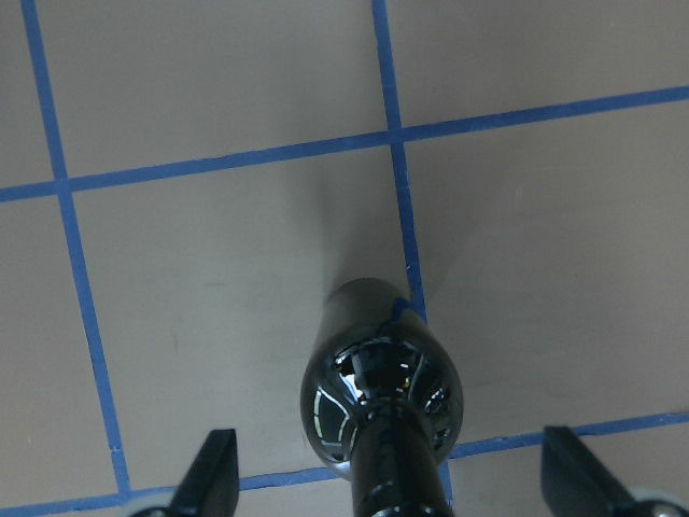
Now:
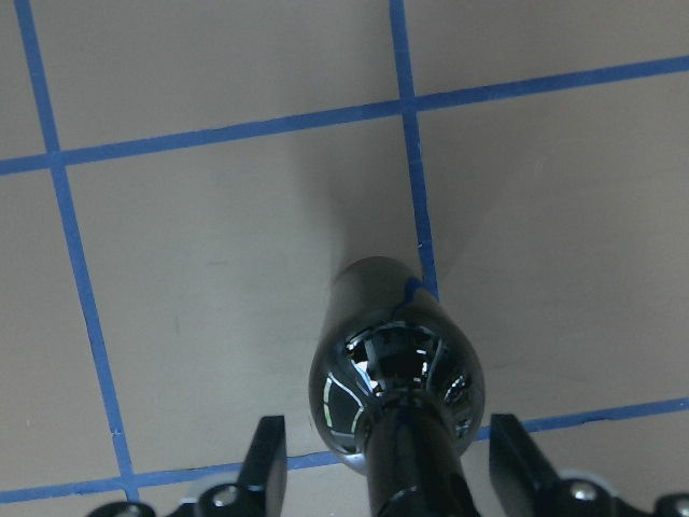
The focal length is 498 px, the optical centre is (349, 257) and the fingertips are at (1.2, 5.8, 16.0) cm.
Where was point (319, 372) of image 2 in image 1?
[309, 385]
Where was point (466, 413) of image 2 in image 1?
[445, 422]
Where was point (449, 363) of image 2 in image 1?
[430, 376]
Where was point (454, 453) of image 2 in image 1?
[431, 460]
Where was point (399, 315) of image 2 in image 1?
[385, 331]
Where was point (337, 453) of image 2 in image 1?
[327, 463]
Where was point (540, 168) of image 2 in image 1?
[521, 195]
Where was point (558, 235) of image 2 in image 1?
[539, 257]
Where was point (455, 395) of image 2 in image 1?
[435, 406]
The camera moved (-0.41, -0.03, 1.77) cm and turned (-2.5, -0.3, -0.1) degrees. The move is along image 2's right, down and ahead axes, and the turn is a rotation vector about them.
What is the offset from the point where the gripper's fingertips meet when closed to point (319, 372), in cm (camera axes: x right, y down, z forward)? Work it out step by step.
Match in image 1: (309, 385)
Lens distortion: small
Corrected for the turn = (309, 385) rotated by (2.5, 0.3, 0.1) degrees = (312, 362)
Parallax in y = 362 - 372 = -10 px
Pixels from centre = 362 - 257 = 105 px
Depth = (focal length × move down - pixels from centre × move ahead) / parallax = (498 × (-0.03) - 105 × 1.77) / (-10) = (-14.94 - 185.85) / (-10) = -200.79 / (-10) = 20.1 cm
Right of the camera = (x - centre x) × depth / focal length = (319 - 349) × 20.1 / 498 = -1.2 cm
Down from the camera = (y - centre y) × depth / focal length = (372 - 257) × 20.1 / 498 = 4.6 cm
From the fingertips = (right, down, depth) - fingertips = (-1.2, 4.6, 20.1) - (1.2, 5.8, 16.0) = (-2.4, -1.2, 4.1) cm
Between the fingers? no
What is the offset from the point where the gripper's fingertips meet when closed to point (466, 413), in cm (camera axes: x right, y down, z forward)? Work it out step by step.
Match in image 1: (445, 422)
Lens distortion: small
Corrected for the turn = (445, 422) rotated by (2.5, 0.3, 0.1) degrees = (446, 399)
Parallax in x = 446 - 466 = -20 px
Pixels from centre = 446 - 349 = 97 px
Depth = (focal length × move right - pixels from centre × move ahead) / parallax = (498 × (-0.41) - 97 × 1.77) / (-20) = (-204.18 - 171.69) / (-20) = -375.87 / (-20) = 18.8 cm
Right of the camera = (x - centre x) × depth / focal length = (466 - 349) × 18.8 / 498 = 4.4 cm
Down from the camera = (y - centre y) × depth / focal length = (413 - 257) × 18.8 / 498 = 5.9 cm
From the fingertips = (right, down, depth) - fingertips = (4.4, 5.9, 18.8) - (1.2, 5.8, 16.0) = (3.2, 0.1, 2.8) cm
Between the fingers? no
